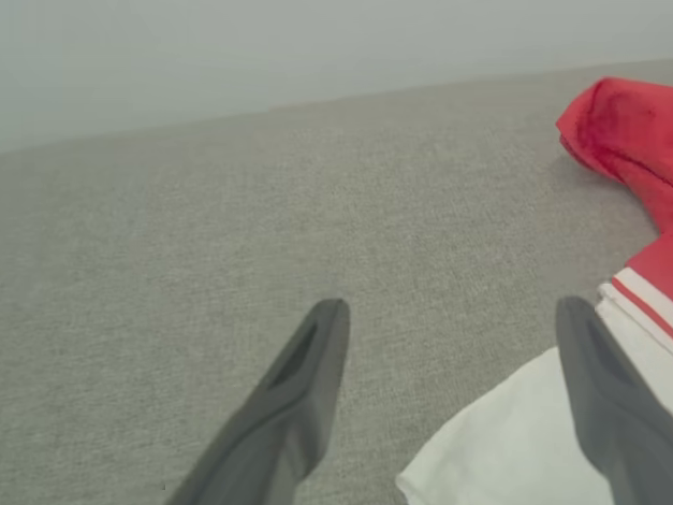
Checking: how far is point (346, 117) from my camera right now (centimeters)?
39.2cm or so.
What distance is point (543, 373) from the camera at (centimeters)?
Depth: 19.0cm.
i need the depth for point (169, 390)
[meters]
It's roughly 0.229m from the lens.
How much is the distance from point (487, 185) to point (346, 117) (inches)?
5.6in or so.
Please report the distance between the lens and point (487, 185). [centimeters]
Roughly 28.8cm.
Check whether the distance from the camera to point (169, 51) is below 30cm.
no
